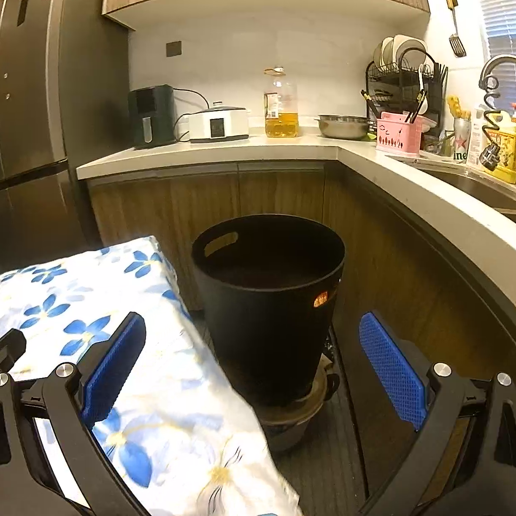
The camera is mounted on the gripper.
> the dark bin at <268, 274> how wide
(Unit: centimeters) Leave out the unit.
17.6
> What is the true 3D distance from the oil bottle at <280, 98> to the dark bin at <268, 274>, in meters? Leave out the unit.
0.883
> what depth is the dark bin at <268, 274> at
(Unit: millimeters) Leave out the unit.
513
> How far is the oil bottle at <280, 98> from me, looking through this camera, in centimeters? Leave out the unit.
103.0
